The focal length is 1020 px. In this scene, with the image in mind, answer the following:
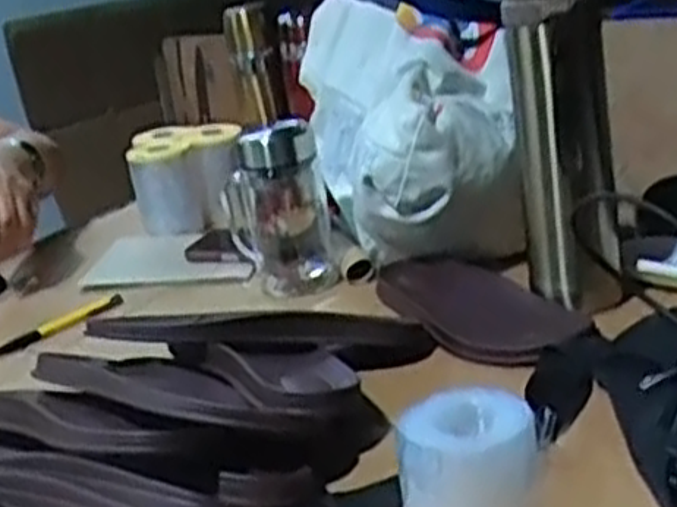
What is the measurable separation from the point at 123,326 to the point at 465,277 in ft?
0.937

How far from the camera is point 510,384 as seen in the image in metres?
0.751

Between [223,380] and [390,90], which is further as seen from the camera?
[390,90]

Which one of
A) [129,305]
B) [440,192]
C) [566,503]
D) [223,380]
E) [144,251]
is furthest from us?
[144,251]

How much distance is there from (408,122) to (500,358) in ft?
0.777

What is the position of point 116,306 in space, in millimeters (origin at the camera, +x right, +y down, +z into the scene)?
(-224, 54, 1048)

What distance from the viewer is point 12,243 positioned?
1.079 meters

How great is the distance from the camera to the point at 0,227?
1.067 meters

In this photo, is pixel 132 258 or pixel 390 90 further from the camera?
pixel 132 258

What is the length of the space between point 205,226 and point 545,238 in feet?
1.648

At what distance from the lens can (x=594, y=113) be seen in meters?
0.805

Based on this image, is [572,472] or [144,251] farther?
[144,251]

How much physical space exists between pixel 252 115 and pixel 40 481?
73.7cm

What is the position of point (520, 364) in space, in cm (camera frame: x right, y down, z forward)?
(13.7, 8.3, 75.9)

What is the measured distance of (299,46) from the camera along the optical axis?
3.749ft

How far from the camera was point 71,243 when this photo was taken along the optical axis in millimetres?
1236

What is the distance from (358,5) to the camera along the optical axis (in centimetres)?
107.6

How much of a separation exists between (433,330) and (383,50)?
1.076ft

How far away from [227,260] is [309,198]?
14.4 cm

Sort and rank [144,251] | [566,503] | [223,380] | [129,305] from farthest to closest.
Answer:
[144,251] > [129,305] > [223,380] > [566,503]

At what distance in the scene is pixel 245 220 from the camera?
1.026m

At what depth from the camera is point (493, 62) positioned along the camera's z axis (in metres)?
1.019

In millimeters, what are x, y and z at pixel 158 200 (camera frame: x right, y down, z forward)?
(-207, -62, 1198)
